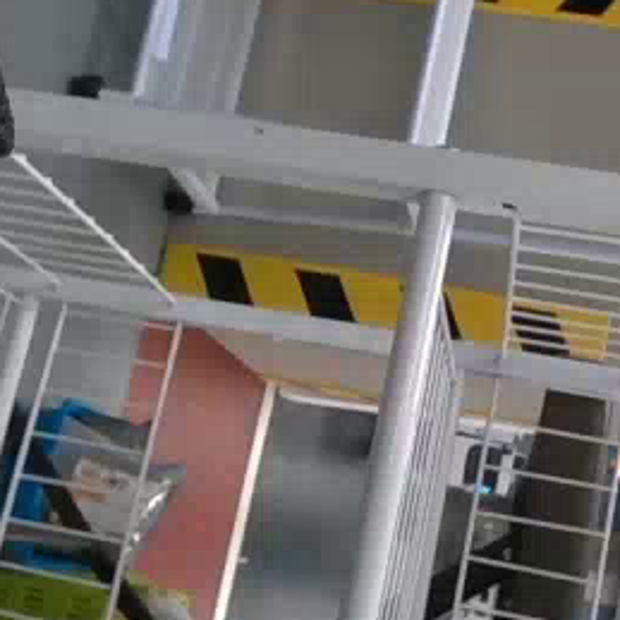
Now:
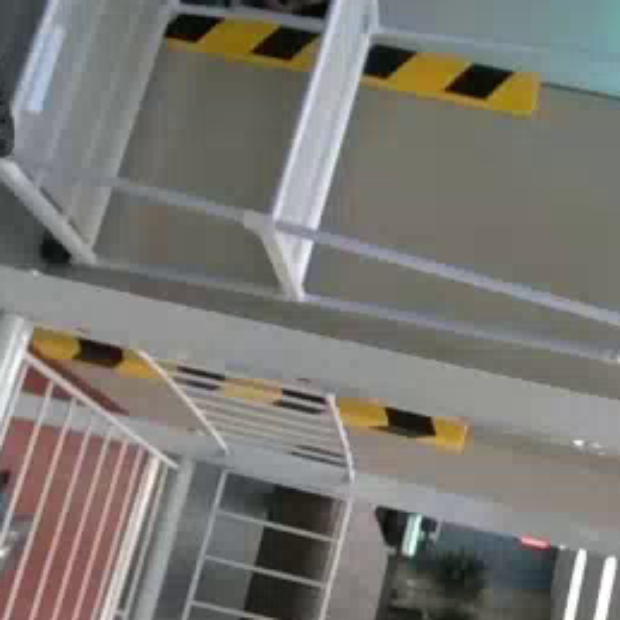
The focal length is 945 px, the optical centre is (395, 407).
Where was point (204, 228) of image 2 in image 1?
hidden
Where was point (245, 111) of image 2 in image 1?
[356, 44]
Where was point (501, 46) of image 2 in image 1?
out of view
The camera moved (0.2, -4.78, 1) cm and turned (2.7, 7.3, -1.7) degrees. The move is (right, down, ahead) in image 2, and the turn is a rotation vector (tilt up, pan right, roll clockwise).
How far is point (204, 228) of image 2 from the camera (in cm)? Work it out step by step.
In image 1: hidden, so can't triangulate
Depth by eye ≈ 170.0 cm
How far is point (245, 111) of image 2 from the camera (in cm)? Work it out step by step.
In image 1: (356, 44)
Lens distortion: small
With the camera's turn undone = (356, 44) rotated by (-2.7, -7.3, 1.7) degrees = (246, 87)
Disparity in y = 87 − 111 = -24 px
Pixels from centre = 87 − 407 = -320 px
Depth = (focal length × move down − pixels from centre × move ahead) ÷ disparity = (945 × (-4.78) − (-320) × 1) ÷ (-24) = (-4517.1 − (-320)) ÷ (-24) = -4197.1 ÷ (-24) = 174.9 cm
